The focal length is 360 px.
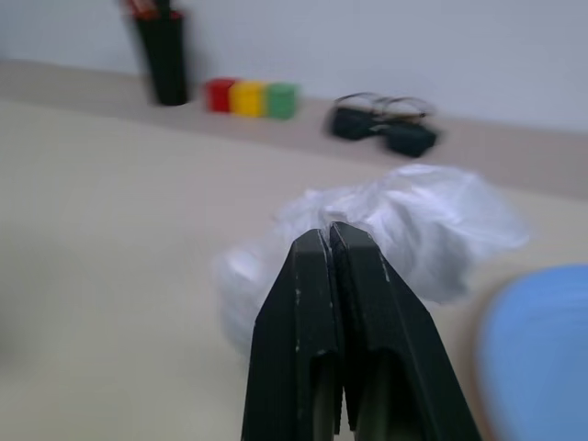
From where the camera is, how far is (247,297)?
0.12m

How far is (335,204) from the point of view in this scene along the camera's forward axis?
0.11 metres

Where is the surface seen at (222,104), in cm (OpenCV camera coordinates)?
(-9.9, -17.0, 53.1)

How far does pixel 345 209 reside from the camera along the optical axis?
0.368 ft

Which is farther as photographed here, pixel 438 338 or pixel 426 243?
pixel 426 243

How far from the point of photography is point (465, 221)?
10.6cm

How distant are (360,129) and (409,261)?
37.9 centimetres

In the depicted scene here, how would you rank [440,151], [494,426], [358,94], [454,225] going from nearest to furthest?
1. [454,225]
2. [494,426]
3. [440,151]
4. [358,94]

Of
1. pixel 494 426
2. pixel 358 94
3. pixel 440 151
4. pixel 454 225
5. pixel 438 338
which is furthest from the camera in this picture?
pixel 358 94

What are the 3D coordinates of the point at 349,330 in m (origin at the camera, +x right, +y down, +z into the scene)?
(0.011, 0.020, 0.067)

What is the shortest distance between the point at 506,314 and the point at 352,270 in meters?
0.17

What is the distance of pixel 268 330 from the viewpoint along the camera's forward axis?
0.06 meters

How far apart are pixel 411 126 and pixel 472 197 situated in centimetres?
35.8

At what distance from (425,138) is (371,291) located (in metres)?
0.40

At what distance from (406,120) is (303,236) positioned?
41.0 cm

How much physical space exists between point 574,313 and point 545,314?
22mm

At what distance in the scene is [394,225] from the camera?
109mm

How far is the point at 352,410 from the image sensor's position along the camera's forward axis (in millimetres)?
66

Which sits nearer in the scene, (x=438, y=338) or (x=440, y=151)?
(x=438, y=338)

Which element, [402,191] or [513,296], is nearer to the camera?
[402,191]

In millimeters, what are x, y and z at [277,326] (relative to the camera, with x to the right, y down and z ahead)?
(-2, 19, 64)

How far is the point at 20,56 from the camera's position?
79.0 centimetres

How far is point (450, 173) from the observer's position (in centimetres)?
12.0
